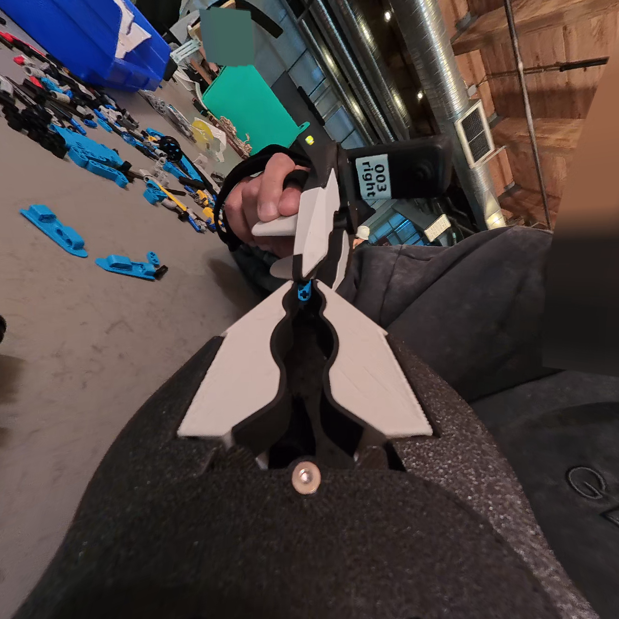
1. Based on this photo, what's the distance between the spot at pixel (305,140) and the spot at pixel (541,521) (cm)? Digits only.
569.4
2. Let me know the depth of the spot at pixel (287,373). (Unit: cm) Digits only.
25.1
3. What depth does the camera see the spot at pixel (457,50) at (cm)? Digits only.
309.5
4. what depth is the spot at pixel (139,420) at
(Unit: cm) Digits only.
6.6
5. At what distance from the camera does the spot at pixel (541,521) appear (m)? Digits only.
0.177
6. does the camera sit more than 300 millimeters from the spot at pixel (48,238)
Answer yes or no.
no
